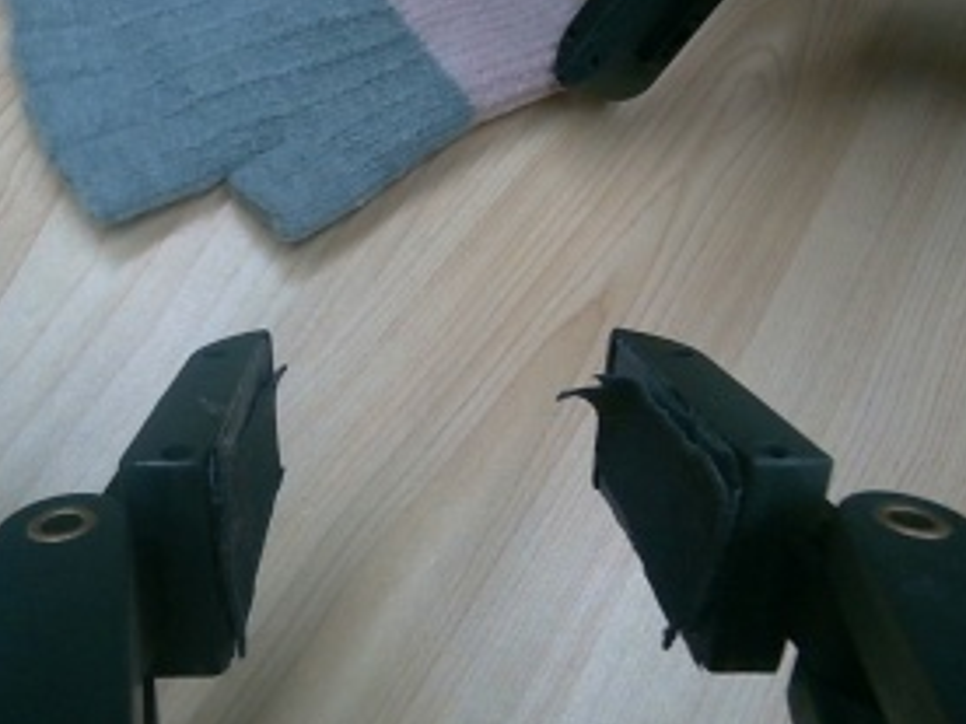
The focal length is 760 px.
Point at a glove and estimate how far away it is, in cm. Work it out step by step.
Location: (278, 89)
Edge pixels: (29, 113), (498, 113)
Apparent size = 498 - 29 = 469 px
True size: about 12.8 cm
Distance = focal length * true size / apparent size = 760 * 12.8 / 469 = 20.7 cm
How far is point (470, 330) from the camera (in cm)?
19.5
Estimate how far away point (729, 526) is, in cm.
7.8
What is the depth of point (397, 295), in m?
0.20
